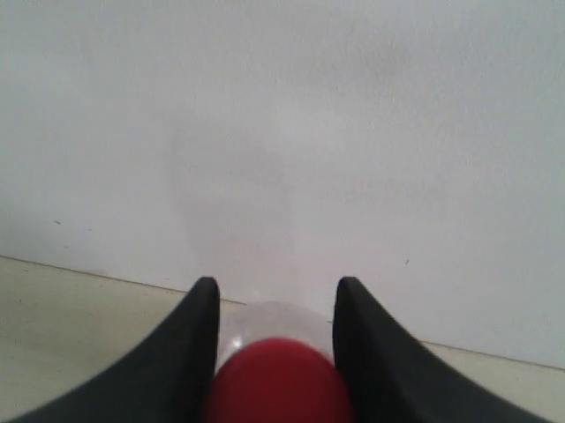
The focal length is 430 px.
Compute the depth of the spot at pixel 353,247 in camera coordinates.
Answer:
The camera is 26.2 cm from the spot at pixel 353,247.
How far is the spot at pixel 207,226 from where the picture was taken?
Answer:
About 26.9 cm.
From where this photo was taken, how far away is the spot at pixel 553,340?
Answer:
Close to 31.4 cm.
Hey, which is nearer the camera, the spot at pixel 398,174 or the spot at pixel 500,112?
Answer:
The spot at pixel 500,112 is in front.
Distance of the spot at pixel 442,123 from the lens?
Answer:
Maybe 19.1 cm.
Would the spot at pixel 317,77 be more than 8 cm from the camera in this shot? (Y/N)
Answer:
Y
Estimate the distance that separates the spot at pixel 353,247 and the spot at pixel 398,174.
Answer:
My estimate is 6.5 cm.
